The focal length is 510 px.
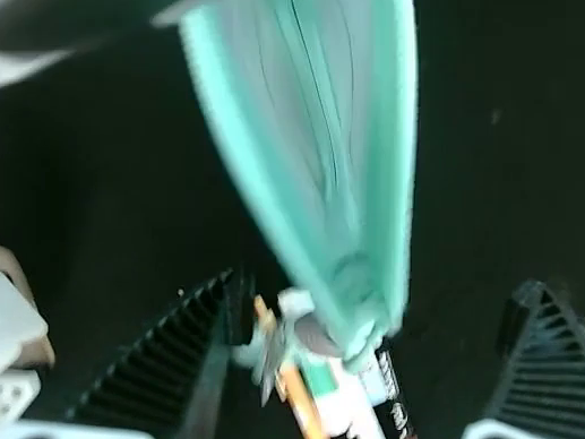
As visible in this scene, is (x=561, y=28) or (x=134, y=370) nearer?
(x=134, y=370)

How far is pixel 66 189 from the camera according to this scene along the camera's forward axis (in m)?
0.313

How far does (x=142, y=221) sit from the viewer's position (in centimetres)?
31.8

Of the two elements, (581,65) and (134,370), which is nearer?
(134,370)

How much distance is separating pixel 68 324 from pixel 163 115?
142 mm

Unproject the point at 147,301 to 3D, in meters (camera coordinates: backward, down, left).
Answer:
(-0.312, 0.050, 0.088)

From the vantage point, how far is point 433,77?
37.5cm

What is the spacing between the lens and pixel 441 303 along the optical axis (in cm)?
34.5

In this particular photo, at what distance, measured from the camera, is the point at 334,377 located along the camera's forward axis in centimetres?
31.0

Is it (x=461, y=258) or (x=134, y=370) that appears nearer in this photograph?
(x=134, y=370)

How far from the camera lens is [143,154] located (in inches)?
12.78

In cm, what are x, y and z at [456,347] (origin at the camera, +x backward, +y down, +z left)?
(-34.1, 8.3, -10.5)

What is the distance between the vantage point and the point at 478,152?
0.371 m

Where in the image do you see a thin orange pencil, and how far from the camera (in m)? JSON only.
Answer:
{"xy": [304, 407], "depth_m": 0.310}

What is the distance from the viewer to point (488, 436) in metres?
0.076

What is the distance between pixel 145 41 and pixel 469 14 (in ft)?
0.786

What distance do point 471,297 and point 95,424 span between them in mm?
308

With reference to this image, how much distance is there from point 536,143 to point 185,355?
13.87 inches
